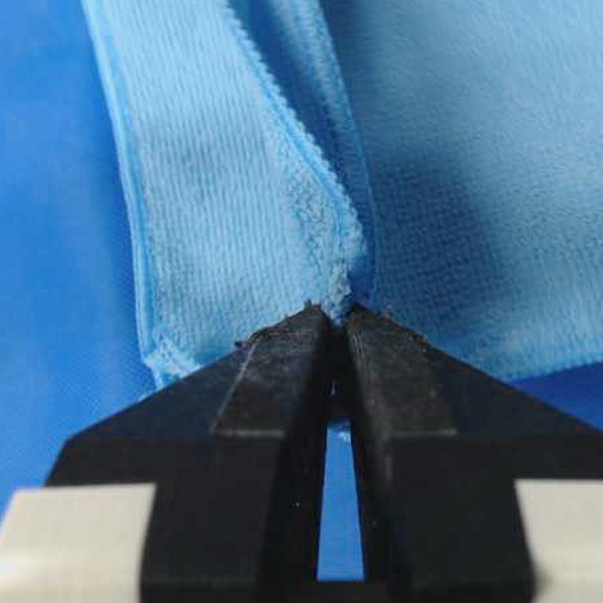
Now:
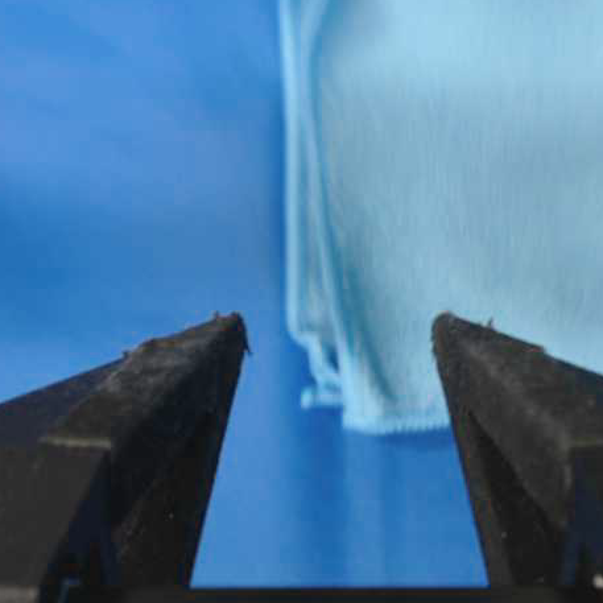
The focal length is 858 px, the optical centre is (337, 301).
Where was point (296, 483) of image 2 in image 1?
hidden
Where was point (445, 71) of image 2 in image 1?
out of view
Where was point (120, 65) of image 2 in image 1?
out of view
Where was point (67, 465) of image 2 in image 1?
on the gripper
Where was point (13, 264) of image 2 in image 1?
out of view
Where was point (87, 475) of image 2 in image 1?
on the gripper
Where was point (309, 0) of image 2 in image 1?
out of view
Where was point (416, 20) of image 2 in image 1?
out of view
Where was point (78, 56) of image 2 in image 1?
out of view
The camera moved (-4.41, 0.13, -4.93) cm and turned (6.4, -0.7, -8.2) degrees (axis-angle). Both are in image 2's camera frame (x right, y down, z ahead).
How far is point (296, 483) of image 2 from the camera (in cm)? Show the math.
In image 1: hidden, so can't triangulate
Depth ≈ 27.2 cm
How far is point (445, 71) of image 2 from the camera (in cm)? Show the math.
In image 1: out of view, so can't triangulate
Depth ≈ 27.2 cm
